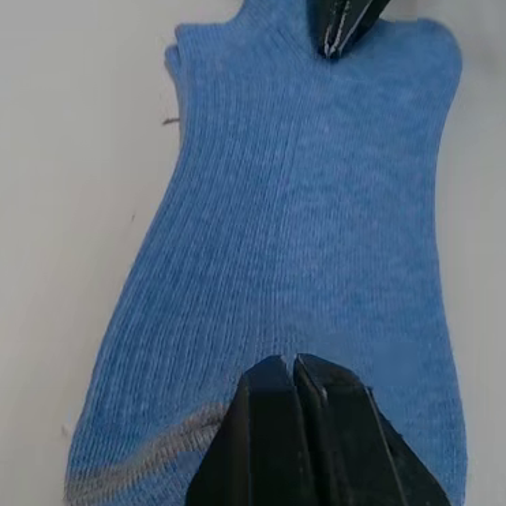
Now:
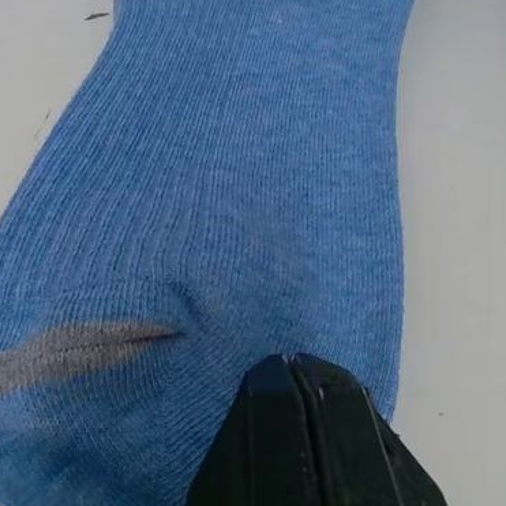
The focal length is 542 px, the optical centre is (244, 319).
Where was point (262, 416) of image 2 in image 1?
on the gripper
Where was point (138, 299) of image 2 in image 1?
hidden
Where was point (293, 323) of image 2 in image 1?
hidden
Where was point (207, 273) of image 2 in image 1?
hidden
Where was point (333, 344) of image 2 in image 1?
hidden
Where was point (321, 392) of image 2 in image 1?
on the gripper
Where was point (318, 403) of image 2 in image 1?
on the gripper
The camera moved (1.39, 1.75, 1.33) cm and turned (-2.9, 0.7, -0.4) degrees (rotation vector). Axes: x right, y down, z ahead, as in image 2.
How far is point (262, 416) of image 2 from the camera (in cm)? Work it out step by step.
Same point in image 1: it moves with the camera, so can't triangulate
Depth ≈ 7.0 cm
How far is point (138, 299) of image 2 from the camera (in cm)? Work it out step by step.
Same point in image 1: hidden, so can't triangulate
Depth ≈ 9.7 cm
